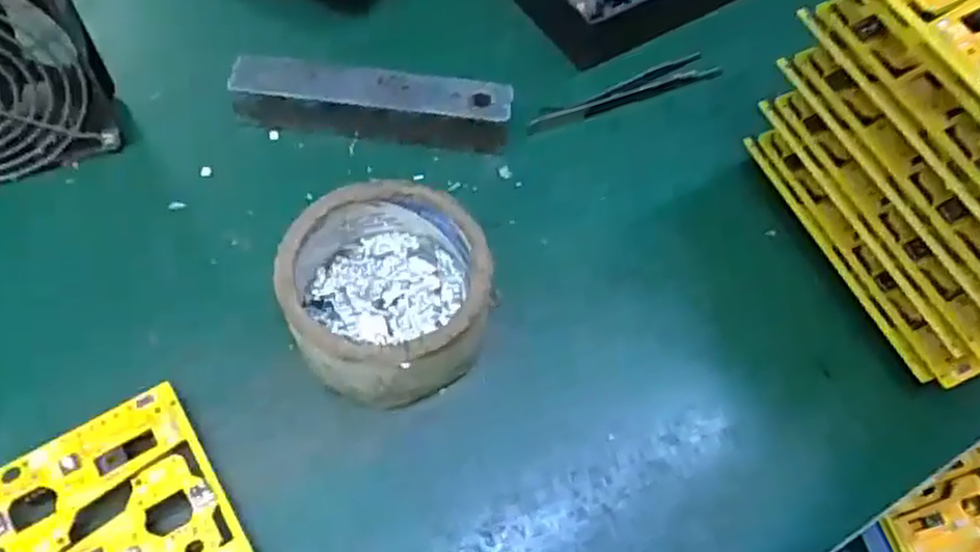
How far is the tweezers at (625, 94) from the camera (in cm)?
41.8
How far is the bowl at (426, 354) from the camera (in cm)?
32.7
